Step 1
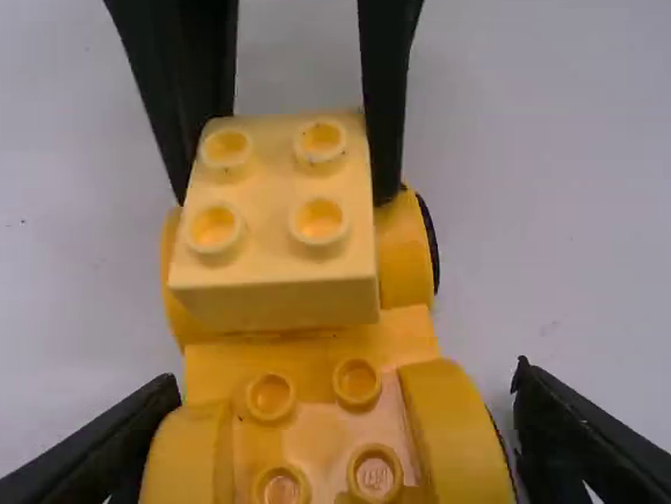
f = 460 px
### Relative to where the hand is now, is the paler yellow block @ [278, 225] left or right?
left

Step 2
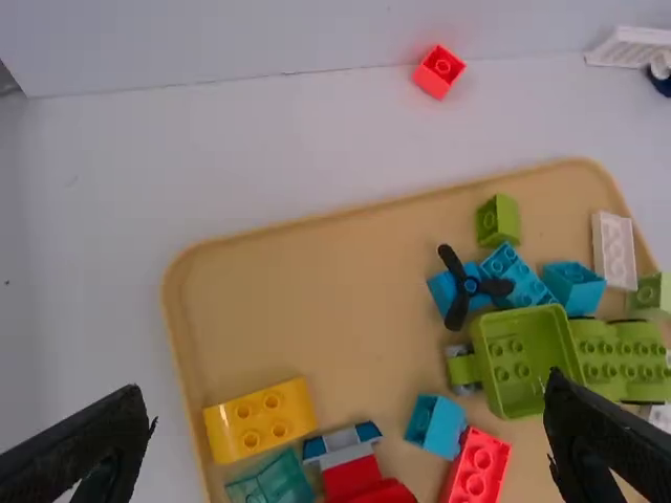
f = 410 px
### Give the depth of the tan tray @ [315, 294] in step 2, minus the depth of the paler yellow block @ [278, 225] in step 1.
208mm

